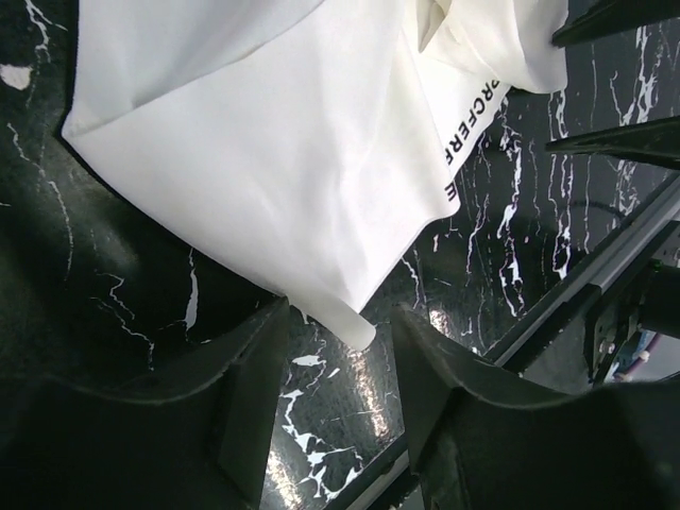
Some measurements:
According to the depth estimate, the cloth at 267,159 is 12.5 cm from the camera.
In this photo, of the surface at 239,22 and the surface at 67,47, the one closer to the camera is the surface at 67,47.
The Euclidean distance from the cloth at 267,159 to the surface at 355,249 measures 4.7 cm.
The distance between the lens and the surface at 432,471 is 8.4 cm.
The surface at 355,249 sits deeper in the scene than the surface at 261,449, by 3.9 cm.
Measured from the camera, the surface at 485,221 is 22.1 cm away.
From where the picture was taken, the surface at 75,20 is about 9.8 cm away.
